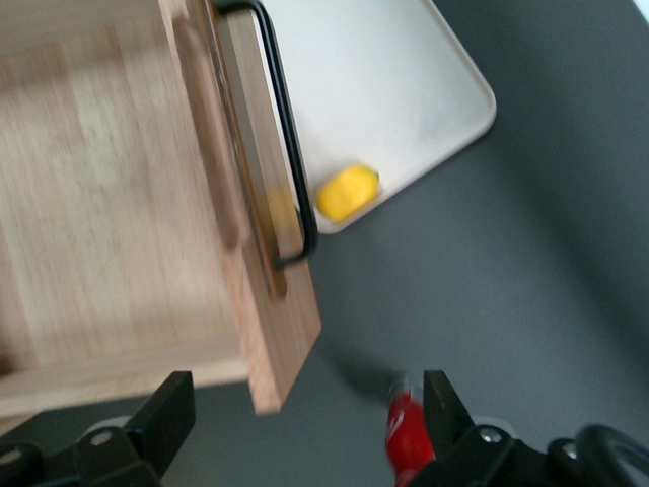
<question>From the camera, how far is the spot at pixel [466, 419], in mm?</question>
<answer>106</answer>
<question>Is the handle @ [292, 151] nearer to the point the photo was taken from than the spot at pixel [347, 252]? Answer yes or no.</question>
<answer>Yes.</answer>
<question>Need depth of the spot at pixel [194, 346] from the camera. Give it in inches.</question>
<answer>12.0</answer>
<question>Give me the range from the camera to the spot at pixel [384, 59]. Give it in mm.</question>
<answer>466</answer>
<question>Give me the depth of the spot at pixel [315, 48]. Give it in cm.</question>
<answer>47.7</answer>
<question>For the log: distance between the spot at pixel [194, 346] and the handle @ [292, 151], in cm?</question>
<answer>17.2</answer>
